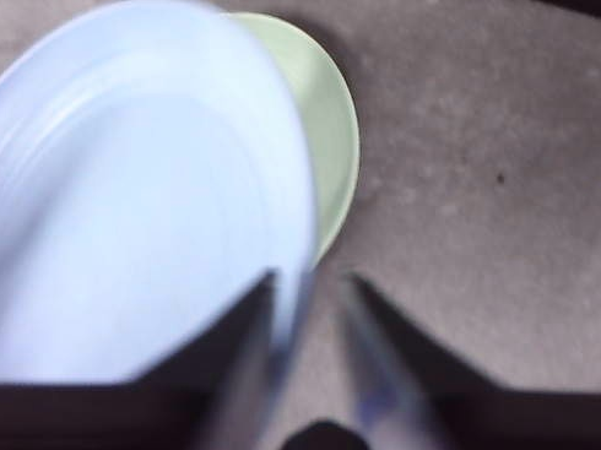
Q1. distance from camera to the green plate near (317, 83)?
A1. 36.6 cm.

